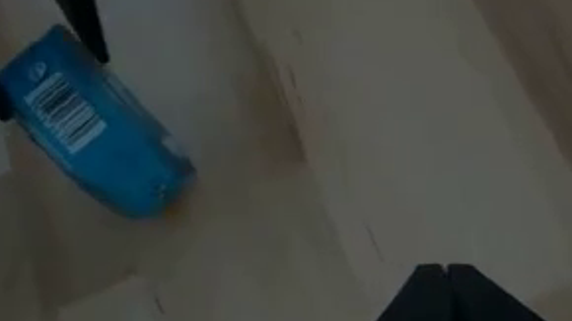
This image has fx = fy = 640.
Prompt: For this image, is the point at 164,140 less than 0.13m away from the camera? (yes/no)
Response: no

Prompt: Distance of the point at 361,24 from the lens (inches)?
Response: approximately 13.2in

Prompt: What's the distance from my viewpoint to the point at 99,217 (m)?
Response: approximately 0.326m

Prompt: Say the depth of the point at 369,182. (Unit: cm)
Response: approximately 30.1cm

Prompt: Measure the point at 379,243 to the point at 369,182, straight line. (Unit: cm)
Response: approximately 3.0cm

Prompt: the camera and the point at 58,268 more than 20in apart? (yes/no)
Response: no

